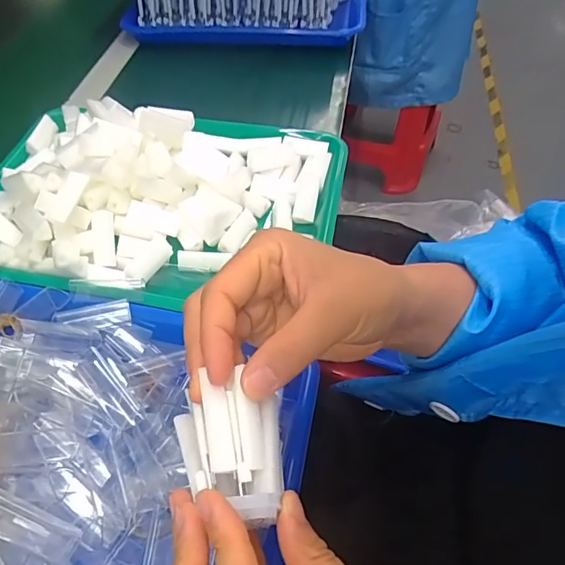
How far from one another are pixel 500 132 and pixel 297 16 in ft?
4.900

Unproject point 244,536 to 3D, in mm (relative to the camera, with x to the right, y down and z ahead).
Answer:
(-15, 93, 171)

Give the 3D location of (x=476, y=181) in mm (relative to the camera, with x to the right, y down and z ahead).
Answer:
(630, -333, 1767)

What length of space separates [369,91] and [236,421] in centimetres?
139.8

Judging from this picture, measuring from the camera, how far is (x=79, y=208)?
392mm

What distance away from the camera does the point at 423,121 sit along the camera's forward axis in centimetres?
156.2

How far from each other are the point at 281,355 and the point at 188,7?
66.0 cm

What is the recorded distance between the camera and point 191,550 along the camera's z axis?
0.576ft

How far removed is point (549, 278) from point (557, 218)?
41 mm

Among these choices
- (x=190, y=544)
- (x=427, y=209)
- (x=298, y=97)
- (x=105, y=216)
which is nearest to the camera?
(x=190, y=544)

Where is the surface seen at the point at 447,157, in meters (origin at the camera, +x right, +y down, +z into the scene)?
(0.534, -0.413, 1.758)

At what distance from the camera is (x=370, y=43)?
133.7 cm

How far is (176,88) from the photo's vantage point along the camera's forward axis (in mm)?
767

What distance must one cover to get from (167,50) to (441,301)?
604 mm

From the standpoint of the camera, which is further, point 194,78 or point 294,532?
point 194,78

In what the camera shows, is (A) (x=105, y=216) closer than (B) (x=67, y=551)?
No

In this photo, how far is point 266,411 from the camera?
0.214 metres

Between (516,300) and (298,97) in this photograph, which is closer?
(516,300)

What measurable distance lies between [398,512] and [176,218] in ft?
0.946

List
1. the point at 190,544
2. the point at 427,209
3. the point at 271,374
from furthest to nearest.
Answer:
the point at 427,209
the point at 271,374
the point at 190,544

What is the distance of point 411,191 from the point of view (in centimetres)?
173.8

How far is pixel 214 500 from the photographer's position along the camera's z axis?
0.178 metres

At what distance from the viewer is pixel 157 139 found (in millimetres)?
463
